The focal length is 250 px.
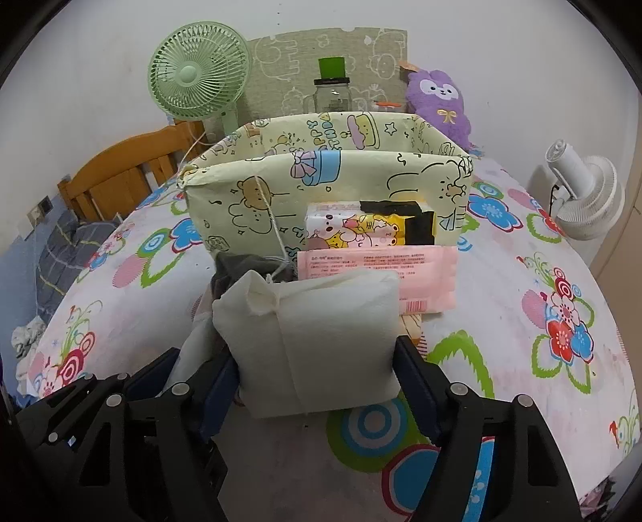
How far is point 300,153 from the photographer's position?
125 mm

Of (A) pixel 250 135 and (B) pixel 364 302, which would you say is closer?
(B) pixel 364 302

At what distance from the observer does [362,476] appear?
9.5 cm

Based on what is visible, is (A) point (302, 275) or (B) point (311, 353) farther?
(A) point (302, 275)

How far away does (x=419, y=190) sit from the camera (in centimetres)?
13.2

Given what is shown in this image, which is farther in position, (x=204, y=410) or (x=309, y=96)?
(x=309, y=96)

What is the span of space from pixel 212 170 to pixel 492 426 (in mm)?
185

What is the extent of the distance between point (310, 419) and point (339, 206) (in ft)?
0.390

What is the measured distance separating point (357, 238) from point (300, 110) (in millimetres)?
569

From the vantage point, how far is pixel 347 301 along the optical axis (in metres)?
0.100

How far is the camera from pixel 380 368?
106mm

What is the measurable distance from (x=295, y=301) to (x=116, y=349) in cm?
19.1

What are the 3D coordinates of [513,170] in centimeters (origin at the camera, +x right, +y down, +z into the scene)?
(59.1, -31.8, 52.7)

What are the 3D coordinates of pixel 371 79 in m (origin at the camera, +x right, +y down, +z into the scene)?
(0.128, -0.473, 0.450)

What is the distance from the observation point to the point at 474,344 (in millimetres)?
138

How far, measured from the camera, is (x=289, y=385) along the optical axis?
0.104 m

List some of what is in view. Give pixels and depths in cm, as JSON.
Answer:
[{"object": "flowered bed", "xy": [522, 353], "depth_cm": 12.4}, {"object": "cream pillow-like pouch", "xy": [317, 337], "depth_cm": 9.8}, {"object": "patterned storage box", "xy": [321, 193], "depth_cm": 14.1}]

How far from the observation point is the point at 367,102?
49.6cm
